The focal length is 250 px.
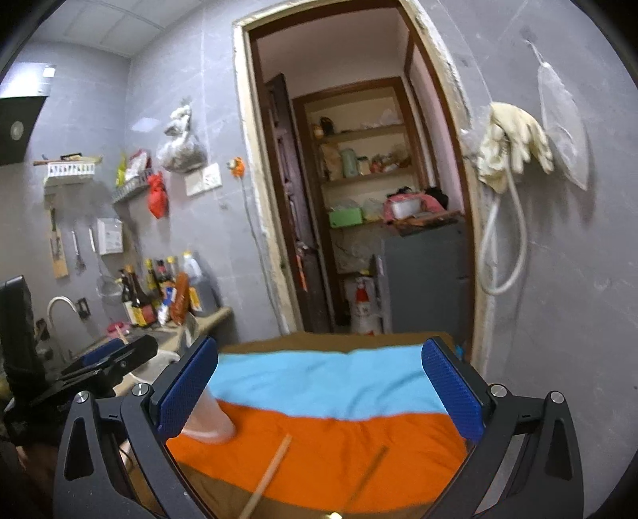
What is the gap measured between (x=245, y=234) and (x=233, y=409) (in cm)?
60.5

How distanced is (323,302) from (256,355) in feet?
3.54

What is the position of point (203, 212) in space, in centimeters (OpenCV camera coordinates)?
(-43.0, -20.4, 84.4)

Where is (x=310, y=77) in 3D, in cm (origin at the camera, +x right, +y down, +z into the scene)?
(-5.1, -165.5, 167.4)

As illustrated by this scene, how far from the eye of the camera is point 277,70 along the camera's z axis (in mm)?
1666

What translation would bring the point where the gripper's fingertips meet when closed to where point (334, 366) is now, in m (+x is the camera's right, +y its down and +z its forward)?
(0.031, 0.142, 0.286)

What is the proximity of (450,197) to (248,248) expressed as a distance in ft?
4.28

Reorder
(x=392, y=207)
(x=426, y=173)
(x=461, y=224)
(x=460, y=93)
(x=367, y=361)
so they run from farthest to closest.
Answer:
(x=426, y=173)
(x=392, y=207)
(x=461, y=224)
(x=460, y=93)
(x=367, y=361)

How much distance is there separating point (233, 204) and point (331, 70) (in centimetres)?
173.8

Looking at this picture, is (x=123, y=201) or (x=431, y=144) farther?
(x=431, y=144)

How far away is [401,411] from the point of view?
29.3 centimetres

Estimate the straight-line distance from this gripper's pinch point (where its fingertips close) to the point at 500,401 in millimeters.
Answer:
96

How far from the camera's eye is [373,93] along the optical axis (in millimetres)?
1662

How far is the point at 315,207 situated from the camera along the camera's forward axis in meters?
1.80

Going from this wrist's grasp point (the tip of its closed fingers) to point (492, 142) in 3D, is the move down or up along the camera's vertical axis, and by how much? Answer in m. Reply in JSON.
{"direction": "up", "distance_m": 0.355}

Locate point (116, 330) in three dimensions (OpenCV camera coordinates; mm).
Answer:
(-862, 275, 765)

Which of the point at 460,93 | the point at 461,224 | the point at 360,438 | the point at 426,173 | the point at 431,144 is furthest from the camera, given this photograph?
the point at 426,173

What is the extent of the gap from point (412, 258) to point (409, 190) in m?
0.96

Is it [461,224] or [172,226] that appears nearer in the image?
[172,226]

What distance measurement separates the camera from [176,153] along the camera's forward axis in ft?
2.33

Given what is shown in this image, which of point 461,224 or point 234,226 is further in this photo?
point 461,224

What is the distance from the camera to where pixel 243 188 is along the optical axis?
0.79 metres

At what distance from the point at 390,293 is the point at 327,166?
4.146 feet

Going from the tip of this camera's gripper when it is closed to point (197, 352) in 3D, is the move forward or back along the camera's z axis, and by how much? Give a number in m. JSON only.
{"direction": "back", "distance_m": 0.035}

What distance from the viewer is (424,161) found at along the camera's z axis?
1.65 meters

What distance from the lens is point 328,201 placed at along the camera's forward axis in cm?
203.4

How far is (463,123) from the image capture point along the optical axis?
0.57 metres
